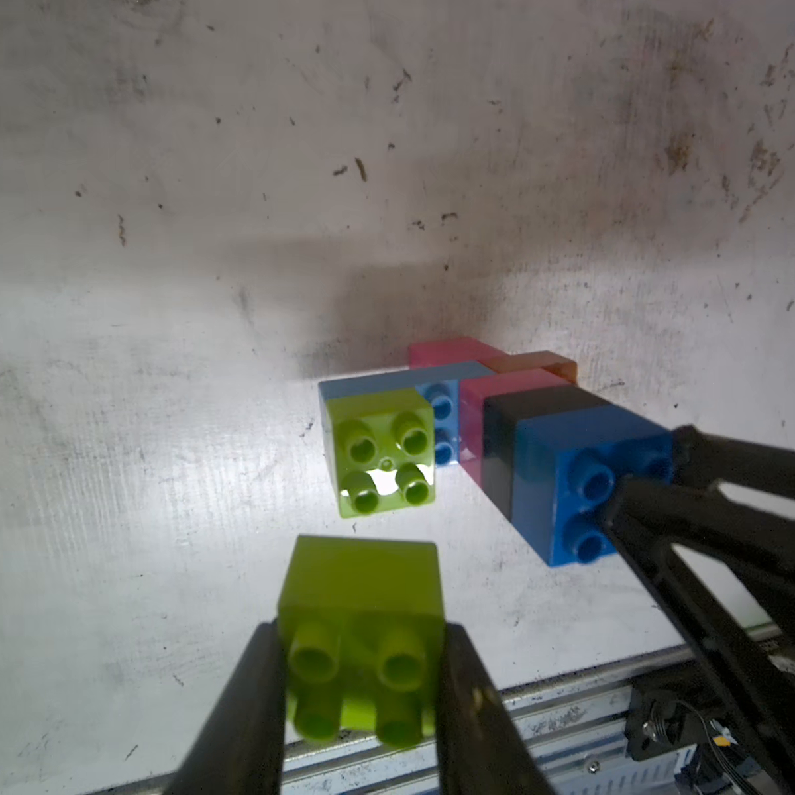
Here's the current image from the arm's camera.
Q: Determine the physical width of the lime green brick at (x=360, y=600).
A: 1.2 in
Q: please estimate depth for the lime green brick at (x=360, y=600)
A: 3.4 in
